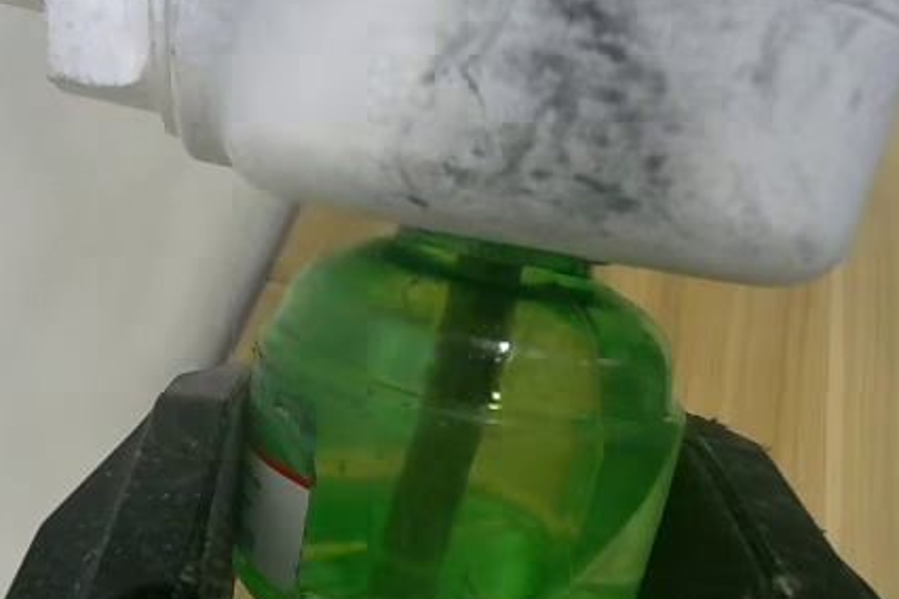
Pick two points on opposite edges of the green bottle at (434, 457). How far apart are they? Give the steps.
Physical size ≈ 3.9 cm
Edges: (249, 427), (665, 496)
Apparent size = √((665 - 249)² + (496 - 427)²) = 422 px
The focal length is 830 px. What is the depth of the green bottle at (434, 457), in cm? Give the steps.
Depth = focal length · physical size / apparent size = 830 · 3.9 / 422 = 7.7 cm
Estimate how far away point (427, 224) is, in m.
0.06
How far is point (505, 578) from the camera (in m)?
0.07
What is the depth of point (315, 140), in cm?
5.8
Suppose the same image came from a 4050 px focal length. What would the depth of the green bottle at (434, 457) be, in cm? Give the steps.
Depth = focal length · physical size / apparent size = 4050 · 3.9 / 422 = 37.4 cm
